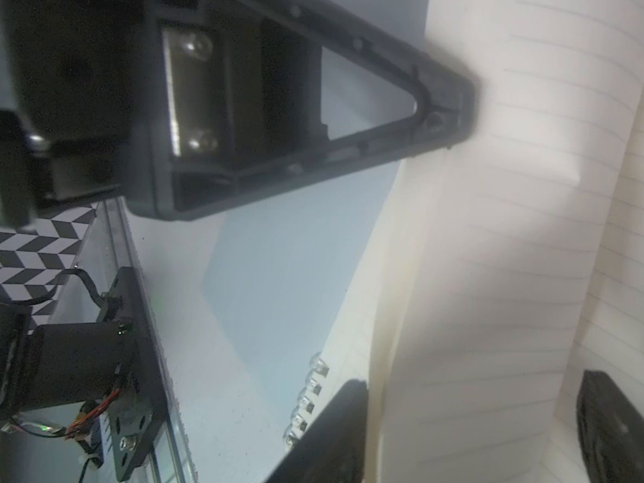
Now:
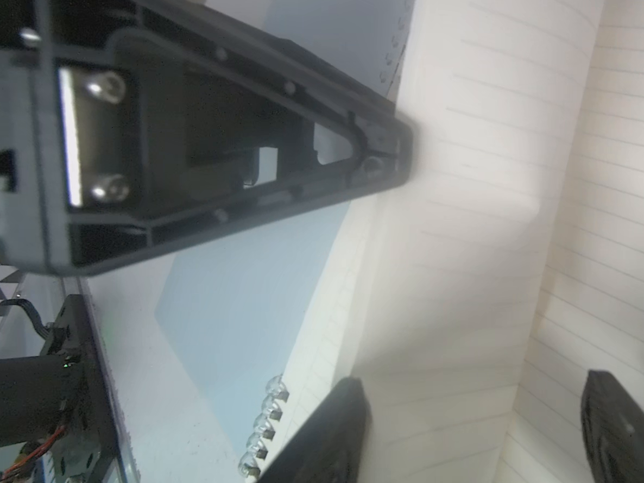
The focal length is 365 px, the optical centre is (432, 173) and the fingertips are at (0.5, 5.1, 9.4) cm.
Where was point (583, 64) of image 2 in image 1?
out of view
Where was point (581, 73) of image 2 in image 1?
out of view
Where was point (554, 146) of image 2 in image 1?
[615, 110]
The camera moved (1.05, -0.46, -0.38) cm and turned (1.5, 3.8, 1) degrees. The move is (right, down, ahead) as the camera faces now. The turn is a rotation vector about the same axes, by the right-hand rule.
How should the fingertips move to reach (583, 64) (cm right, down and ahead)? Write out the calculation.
Same point in image 1: out of view, so can't triangulate
Estimated depth: about 12.1 cm
Right of the camera: about 5.0 cm
Down from the camera: about -3.4 cm
From the fingertips = (right, down, depth) - fingertips = (5.0, -3.4, 12.1) - (0.5, 5.1, 9.4) = (4.5, -8.5, 2.7) cm
Would closing now pinch that exact spot? no
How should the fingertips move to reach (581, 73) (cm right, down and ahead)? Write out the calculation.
Same point in image 1: out of view, so can't triangulate
Estimated depth: about 12.1 cm
Right of the camera: about 4.9 cm
Down from the camera: about -3.1 cm
From the fingertips = (right, down, depth) - fingertips = (4.9, -3.1, 12.1) - (0.5, 5.1, 9.4) = (4.4, -8.2, 2.7) cm
Would closing now pinch that exact spot? no
